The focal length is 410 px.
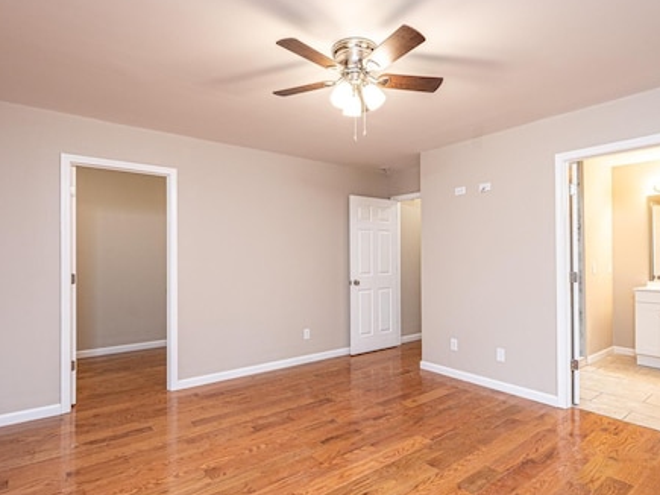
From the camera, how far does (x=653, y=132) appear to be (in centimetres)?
282

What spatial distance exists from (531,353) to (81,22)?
3.92 metres

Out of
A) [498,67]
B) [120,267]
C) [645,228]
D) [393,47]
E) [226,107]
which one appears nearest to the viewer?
[393,47]

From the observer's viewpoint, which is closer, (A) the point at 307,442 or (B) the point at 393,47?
(B) the point at 393,47

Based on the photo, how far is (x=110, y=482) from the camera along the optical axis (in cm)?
239

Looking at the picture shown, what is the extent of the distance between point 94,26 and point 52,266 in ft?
6.96

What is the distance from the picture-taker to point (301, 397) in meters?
3.76

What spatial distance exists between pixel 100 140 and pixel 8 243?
1099 millimetres

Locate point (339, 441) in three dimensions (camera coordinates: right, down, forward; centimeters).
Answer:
(7, 135, 285)

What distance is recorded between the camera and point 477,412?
3.28 meters

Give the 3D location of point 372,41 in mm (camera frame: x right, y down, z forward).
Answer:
(227, -1072, 2156)

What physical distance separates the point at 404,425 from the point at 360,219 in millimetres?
2844

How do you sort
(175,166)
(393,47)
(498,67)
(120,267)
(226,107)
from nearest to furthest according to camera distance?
1. (393,47)
2. (498,67)
3. (226,107)
4. (175,166)
5. (120,267)

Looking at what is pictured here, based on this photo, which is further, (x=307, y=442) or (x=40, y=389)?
(x=40, y=389)

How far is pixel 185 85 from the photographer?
2.89 meters

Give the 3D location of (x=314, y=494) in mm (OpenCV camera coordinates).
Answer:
(-77, 1334, 2215)

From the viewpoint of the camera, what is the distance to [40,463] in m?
2.64

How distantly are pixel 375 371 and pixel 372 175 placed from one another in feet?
8.58

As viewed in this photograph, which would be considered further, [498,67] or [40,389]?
[40,389]

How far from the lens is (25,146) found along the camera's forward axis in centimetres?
338

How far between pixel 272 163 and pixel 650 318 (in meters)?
4.55

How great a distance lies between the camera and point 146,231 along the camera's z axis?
6.01 metres

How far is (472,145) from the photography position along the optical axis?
4038 millimetres
